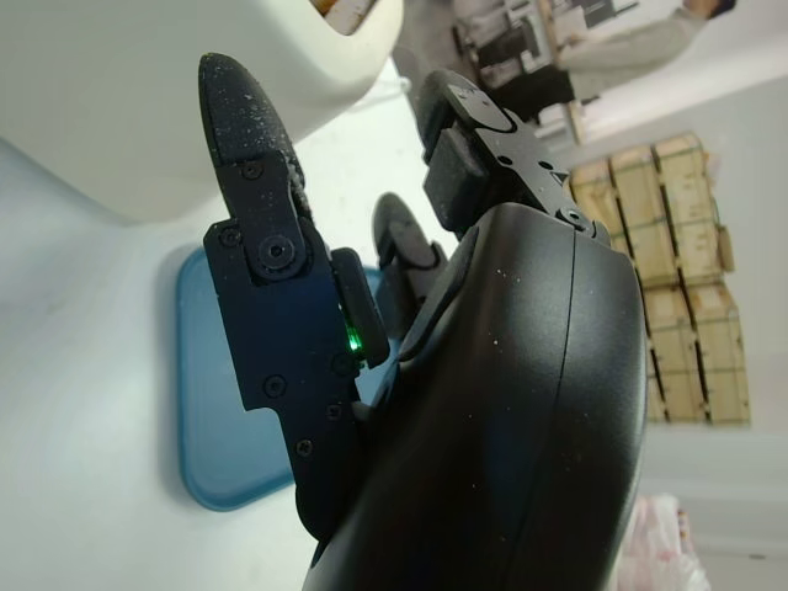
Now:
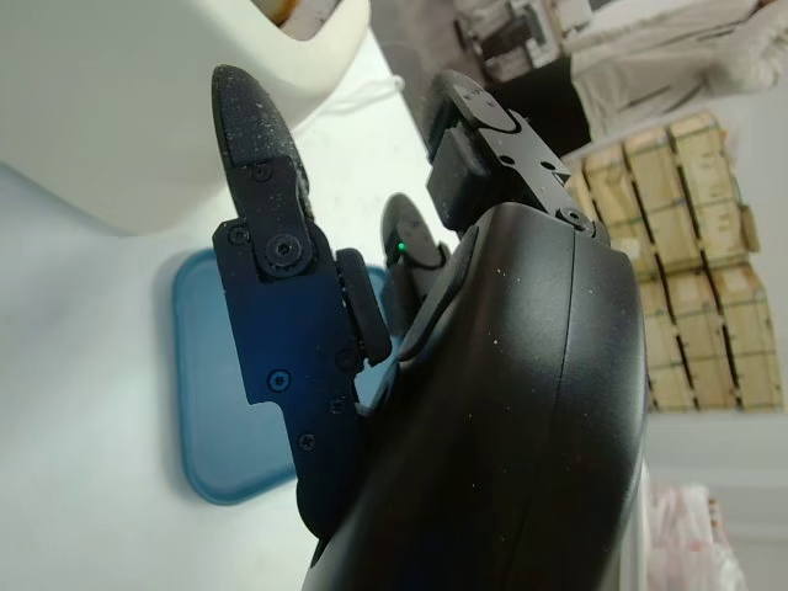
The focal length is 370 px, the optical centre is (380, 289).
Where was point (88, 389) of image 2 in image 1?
[84, 386]
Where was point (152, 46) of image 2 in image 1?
[189, 27]
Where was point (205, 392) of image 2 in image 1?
[205, 392]
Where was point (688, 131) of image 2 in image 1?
[673, 151]
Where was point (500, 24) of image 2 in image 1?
[497, 33]
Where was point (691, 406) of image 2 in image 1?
[662, 419]
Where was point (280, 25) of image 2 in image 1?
[324, 17]
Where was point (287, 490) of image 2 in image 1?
[284, 495]
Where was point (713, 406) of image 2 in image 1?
[683, 419]
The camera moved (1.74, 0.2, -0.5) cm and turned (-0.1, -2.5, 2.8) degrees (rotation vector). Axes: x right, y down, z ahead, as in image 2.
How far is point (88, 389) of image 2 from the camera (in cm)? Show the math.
Match in image 1: (84, 386)
Lens distortion: small
Without the rotation = (84, 386) rotated by (0.1, 2.5, -2.8) degrees = (115, 396)
Disparity in x = 115 - 88 = 27 px
Pixels from centre = 115 - 380 = -265 px
Depth = (focal length * move right - pixels from centre * move ahead) / disparity = (370 * 1.74 - (-265) * (-0.5)) / 27 = (643.8 - 132.5) / 27 = 511.3 / 27 = 18.9 cm
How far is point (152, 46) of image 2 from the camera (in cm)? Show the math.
Match in image 1: (189, 27)
Lens distortion: small
Without the rotation = (189, 27) rotated by (0.1, 2.5, -2.8) degrees = (197, 41)
Disparity in x = 197 - 152 = 45 px
Pixels from centre = 197 - 380 = -183 px
Depth = (focal length * move right - pixels from centre * move ahead) / disparity = (370 * 1.74 - (-183) * (-0.5)) / 45 = (643.8 - 91.5) / 45 = 552.3 / 45 = 12.3 cm
